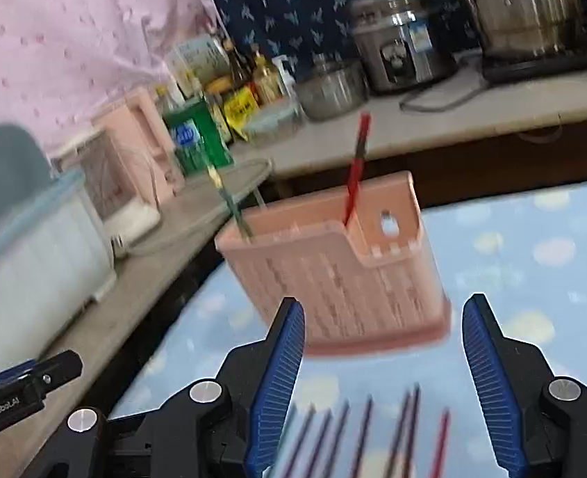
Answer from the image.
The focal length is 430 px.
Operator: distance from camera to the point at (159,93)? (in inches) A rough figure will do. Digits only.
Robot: 46
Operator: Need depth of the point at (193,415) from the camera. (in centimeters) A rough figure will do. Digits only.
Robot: 8
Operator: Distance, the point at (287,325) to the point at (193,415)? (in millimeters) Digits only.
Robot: 37
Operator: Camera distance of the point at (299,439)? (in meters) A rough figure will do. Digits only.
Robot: 0.35
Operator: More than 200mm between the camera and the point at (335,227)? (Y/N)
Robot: Y.
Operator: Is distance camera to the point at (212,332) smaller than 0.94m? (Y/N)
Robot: Y.
